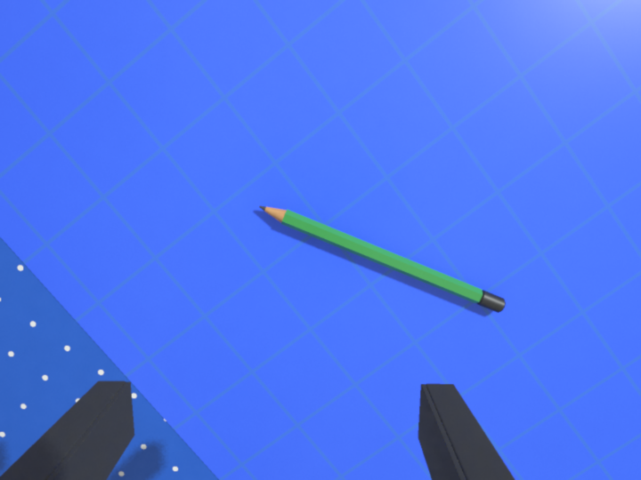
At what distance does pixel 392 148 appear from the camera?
227 millimetres

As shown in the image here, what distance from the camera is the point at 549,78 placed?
221 mm

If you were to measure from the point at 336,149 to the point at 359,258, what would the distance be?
0.05 metres

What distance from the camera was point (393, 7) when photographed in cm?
21.6

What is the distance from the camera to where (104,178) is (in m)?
0.23

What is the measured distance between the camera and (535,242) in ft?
0.77

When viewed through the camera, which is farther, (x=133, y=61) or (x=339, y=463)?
(x=339, y=463)

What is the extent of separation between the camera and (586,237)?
23.4cm

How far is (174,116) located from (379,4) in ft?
0.35

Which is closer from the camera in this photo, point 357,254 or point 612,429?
point 357,254

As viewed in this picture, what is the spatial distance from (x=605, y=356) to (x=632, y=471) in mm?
69

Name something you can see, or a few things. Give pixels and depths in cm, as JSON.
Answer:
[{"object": "pencil", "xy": [386, 259], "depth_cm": 22.9}]

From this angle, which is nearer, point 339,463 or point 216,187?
point 216,187

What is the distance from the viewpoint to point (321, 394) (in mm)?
250

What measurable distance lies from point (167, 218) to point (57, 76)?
0.266ft

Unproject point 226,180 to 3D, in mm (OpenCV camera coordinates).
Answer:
(-45, -29, 230)

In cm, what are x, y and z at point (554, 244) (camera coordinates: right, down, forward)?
(11.4, 0.2, 23.4)

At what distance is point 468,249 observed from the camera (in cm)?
23.5
